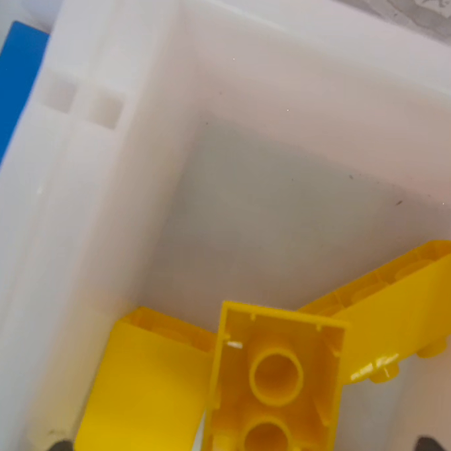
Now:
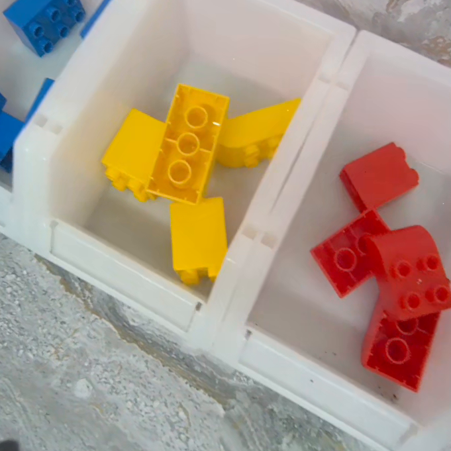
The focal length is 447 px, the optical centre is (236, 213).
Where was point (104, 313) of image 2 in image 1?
out of view
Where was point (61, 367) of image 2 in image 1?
out of view
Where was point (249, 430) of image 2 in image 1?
out of view
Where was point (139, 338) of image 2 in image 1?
out of view
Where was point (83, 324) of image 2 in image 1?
out of view
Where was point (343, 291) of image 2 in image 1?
out of view
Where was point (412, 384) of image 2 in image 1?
out of view
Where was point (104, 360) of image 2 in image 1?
out of view
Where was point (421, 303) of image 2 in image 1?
out of view
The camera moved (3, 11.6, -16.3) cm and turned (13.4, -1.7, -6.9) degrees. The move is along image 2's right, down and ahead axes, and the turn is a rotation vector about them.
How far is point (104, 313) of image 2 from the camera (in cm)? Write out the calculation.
In image 1: out of view, so can't triangulate
Depth ≈ 28.0 cm
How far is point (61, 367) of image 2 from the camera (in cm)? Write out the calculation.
In image 1: out of view, so can't triangulate
Depth ≈ 27.1 cm
